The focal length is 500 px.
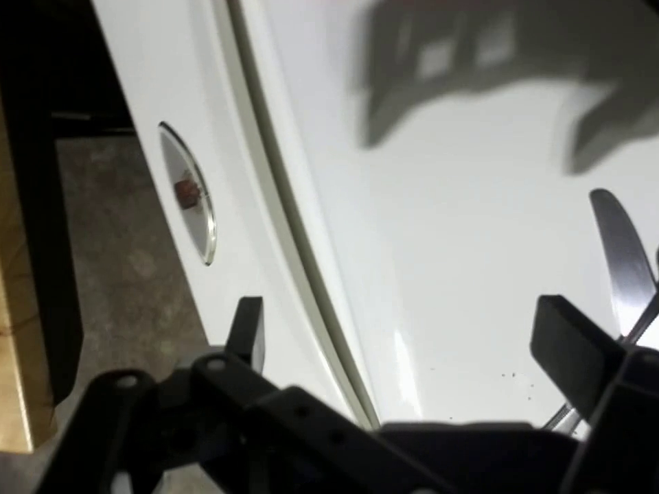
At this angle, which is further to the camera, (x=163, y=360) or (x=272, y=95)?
(x=163, y=360)

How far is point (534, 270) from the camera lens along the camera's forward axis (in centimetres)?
24.5

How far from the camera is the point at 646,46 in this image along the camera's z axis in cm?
21.7

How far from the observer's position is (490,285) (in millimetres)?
250

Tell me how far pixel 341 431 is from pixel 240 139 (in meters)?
0.216

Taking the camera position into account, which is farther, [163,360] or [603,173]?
[163,360]

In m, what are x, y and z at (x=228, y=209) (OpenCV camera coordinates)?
(-0.060, -0.022, 0.299)

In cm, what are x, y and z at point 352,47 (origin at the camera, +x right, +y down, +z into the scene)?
(1.1, -9.3, 23.7)

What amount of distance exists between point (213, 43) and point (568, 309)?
216mm

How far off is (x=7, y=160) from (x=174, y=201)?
0.424ft

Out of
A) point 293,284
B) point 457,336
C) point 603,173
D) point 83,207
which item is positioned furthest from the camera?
point 83,207

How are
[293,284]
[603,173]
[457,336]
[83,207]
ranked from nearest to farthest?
[603,173] < [457,336] < [293,284] < [83,207]

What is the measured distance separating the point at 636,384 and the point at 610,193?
6.05 inches

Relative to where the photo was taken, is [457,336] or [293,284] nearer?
[457,336]

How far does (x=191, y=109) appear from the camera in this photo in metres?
0.293

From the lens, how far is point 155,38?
29.4cm

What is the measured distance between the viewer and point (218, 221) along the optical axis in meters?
0.310

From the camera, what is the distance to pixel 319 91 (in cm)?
24.6

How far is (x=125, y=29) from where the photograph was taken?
1.019 ft

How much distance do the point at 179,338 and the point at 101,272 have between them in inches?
11.04

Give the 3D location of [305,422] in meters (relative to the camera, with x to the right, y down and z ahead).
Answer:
(-0.004, 0.031, 0.087)

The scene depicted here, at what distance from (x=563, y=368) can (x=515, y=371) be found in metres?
0.118

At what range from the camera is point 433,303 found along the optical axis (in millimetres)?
258
